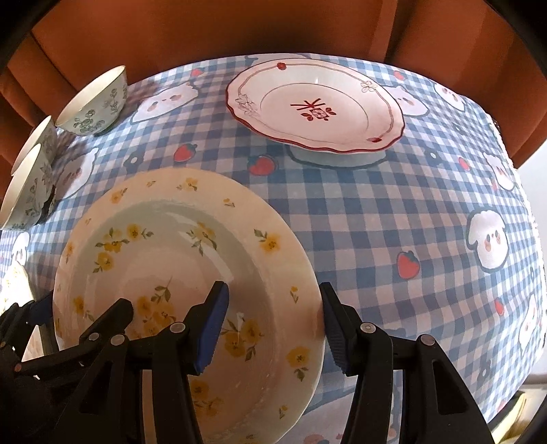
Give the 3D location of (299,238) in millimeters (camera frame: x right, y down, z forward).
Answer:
(19, 3, 146)

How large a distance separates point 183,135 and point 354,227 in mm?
184

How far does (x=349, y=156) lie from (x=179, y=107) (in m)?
0.207

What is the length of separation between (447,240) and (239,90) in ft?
0.792

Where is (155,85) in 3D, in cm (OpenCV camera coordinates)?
(-19.1, -24.1, 23.9)

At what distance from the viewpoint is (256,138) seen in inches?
7.12

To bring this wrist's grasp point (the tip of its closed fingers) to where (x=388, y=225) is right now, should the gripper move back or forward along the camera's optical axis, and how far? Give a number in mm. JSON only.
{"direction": "forward", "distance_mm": 20}

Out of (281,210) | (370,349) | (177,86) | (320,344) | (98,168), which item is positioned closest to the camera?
(370,349)

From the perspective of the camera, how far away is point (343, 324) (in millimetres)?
76

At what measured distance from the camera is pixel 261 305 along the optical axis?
10.2cm

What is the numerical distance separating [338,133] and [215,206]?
0.452 feet

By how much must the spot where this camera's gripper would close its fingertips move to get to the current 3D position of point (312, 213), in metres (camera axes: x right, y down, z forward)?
(0.029, -0.051, 0.023)

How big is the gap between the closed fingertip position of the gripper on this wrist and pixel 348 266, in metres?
0.055

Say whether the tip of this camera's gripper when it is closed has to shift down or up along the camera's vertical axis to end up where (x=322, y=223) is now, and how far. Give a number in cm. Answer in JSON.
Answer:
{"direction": "up", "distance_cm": 4.4}

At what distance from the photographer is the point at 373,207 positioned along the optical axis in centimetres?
15.5

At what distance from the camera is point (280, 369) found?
0.085 metres

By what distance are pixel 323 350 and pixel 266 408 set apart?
0.042 m

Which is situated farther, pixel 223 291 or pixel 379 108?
pixel 379 108

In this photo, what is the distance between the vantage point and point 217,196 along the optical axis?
0.389ft

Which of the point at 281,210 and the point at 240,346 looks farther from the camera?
the point at 281,210

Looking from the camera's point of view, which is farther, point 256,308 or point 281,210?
point 281,210

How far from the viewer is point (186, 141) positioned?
7.18 inches

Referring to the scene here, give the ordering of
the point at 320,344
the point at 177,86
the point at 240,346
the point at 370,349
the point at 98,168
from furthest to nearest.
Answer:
the point at 177,86 > the point at 98,168 > the point at 240,346 > the point at 320,344 > the point at 370,349

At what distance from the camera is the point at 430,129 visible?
7.78 inches

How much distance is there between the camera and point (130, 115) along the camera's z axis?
211mm

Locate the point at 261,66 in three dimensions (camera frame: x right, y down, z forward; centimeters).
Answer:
(-1.2, -19.4, 18.6)

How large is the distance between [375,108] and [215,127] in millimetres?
169
